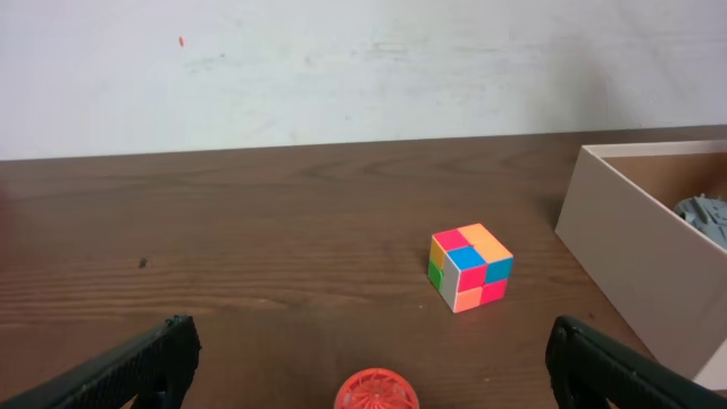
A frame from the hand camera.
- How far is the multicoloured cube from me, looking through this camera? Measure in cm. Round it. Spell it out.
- Twenty-nine centimetres.
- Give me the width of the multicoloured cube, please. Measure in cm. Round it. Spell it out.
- Eight centimetres.
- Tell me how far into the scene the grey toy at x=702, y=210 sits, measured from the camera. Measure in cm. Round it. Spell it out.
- Thirty-one centimetres.
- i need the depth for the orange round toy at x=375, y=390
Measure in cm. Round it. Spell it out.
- Twenty-three centimetres.
